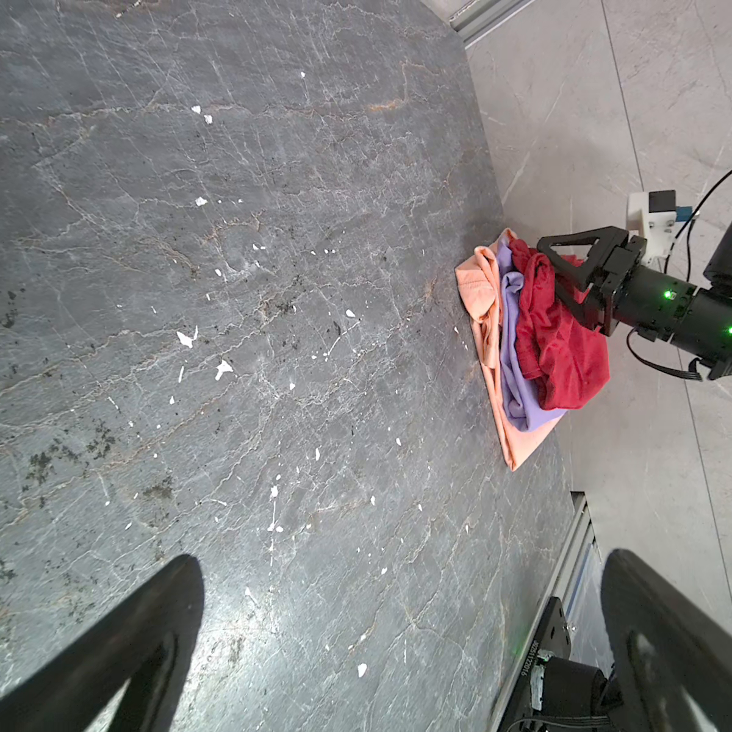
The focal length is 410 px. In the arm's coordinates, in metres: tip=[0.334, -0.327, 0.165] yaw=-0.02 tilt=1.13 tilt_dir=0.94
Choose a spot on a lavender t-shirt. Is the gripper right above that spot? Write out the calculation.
Lavender t-shirt: pixel (529, 415)
Spot straight below the gripper: (140, 556)
Gap right in the picture ≈ 0.360 m
Gap up in the picture ≈ 0.114 m
Picture right, in the arm's axes = (cos(yaw), sin(yaw)) = (cos(-0.02), sin(-0.02)) = (1.000, -0.020)
Picture up, in the arm's axes = (-sin(yaw), cos(yaw)) = (0.020, 1.000)
Move = gap right × picture right + gap up × picture up = 0.360 × (1.000, -0.020) + 0.114 × (0.020, 1.000) = (0.362, 0.107) m
New position = tip + move = (0.334, -0.327) + (0.362, 0.107) = (0.696, -0.220) m
Length of the move = √(0.362² + 0.107²) = 0.377 m
Lined up (within 0.02 m)? 0.377 ≥ 0.02, so no
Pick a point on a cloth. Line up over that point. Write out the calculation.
Cloth: pixel (476, 272)
Spot straight below the gripper: (140, 556)
Gap right in the picture ≈ 0.277 m
Gap up in the picture ≈ 0.252 m
Picture right, in the arm's axes = (cos(yaw), sin(yaw)) = (cos(-0.02), sin(-0.02)) = (1.000, -0.020)
Picture up, in the arm's axes = (-sin(yaw), cos(yaw)) = (0.020, 1.000)
Move = gap right × picture right + gap up × picture up = 0.277 × (1.000, -0.020) + 0.252 × (0.020, 1.000) = (0.282, 0.246) m
New position = tip + move = (0.334, -0.327) + (0.282, 0.246) = (0.616, -0.081) m
Length of the move = √(0.282² + 0.246²) = 0.374 m
Lined up already (within 0.02 m)? 0.374 ≥ 0.02, so no
